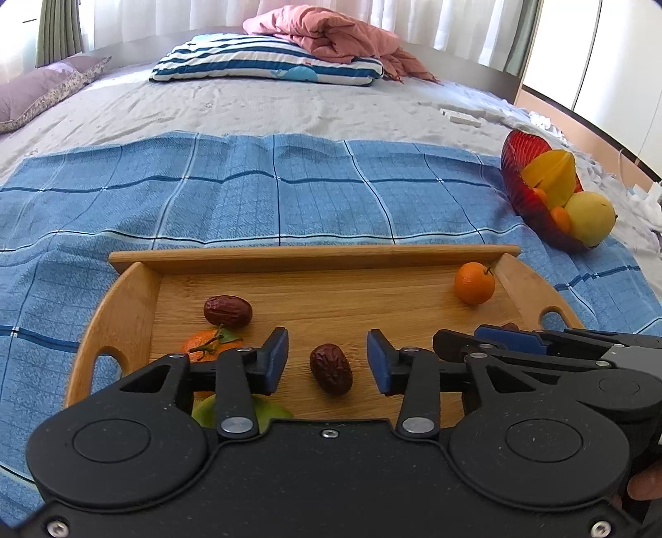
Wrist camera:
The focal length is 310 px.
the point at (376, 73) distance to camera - 76.1 cm.
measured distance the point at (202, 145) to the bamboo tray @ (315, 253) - 23.1 cm.
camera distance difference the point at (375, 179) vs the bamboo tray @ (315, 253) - 13.8 cm.
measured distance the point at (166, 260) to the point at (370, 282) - 15.1 cm.
